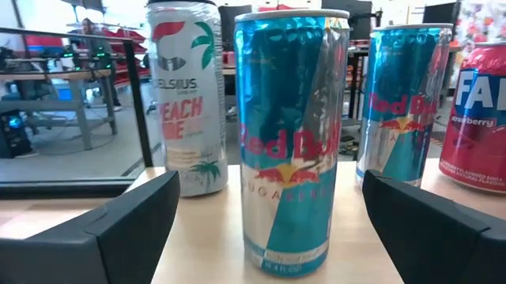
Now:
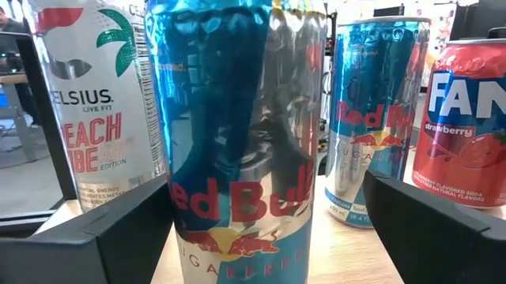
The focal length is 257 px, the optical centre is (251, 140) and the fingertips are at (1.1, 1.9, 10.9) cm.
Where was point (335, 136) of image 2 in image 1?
[367, 122]
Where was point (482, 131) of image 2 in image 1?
[502, 122]
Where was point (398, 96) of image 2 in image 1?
[421, 89]
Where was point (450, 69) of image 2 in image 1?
[475, 67]
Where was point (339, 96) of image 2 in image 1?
[371, 89]
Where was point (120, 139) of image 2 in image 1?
[200, 115]
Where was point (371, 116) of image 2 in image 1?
[397, 104]
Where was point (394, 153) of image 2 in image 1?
[416, 137]
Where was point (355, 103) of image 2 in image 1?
[384, 94]
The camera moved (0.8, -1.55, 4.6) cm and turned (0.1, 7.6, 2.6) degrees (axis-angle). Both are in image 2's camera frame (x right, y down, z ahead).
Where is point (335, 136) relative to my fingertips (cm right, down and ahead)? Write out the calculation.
Match in image 1: (367, 122)
Lens distortion: small
With the camera's turn undone = (367, 122) rotated by (-0.1, -7.6, -2.6) degrees = (327, 119)
Shift in y = 119 - 136 = -17 px
Pixels from centre = 119 - 140 = -21 px
Depth = (focal length * move down - pixels from centre * move ahead) / shift = (257 * (-1.55) - (-21) * 4.6) / (-17) = (-398.35 - (-96.6)) / (-17) = -301.75 / (-17) = 17.8 cm
Right of the camera = (x - centre x) * depth / focal length = (335 - 251) * 17.8 / 257 = 5.8 cm
Down from the camera = (y - centre y) * depth / focal length = (136 - 140) * 17.8 / 257 = -0.3 cm
From the fingertips = (right, down, depth) - fingertips = (5.8, -0.3, 17.8) - (1.1, 1.9, 10.9) = (4.7, -2.2, 6.9) cm
If I closed now, would that point be between the fingertips? no
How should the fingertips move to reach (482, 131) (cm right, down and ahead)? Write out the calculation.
Match in image 1: (502, 122)
Lens distortion: small
With the camera's turn undone = (502, 122) rotated by (-0.1, -7.6, -2.6) degrees = (442, 115)
Shift in x = 442 - 482 = -40 px
Pixels from centre = 442 - 251 = 191 px
Depth = (focal length * move right - pixels from centre * move ahead) / shift = (257 * 0.8 - 191 * 4.6) / (-40) = (205.6 - 878.6) / (-40) = -673 / (-40) = 16.8 cm
Right of the camera ~ 15.3 cm
Down from the camera ~ -0.6 cm
From the fingertips = (right, down, depth) - fingertips = (15.3, -0.6, 16.8) - (1.1, 1.9, 10.9) = (14.2, -2.5, 5.9) cm
If I closed now, would that point be between the fingertips? no
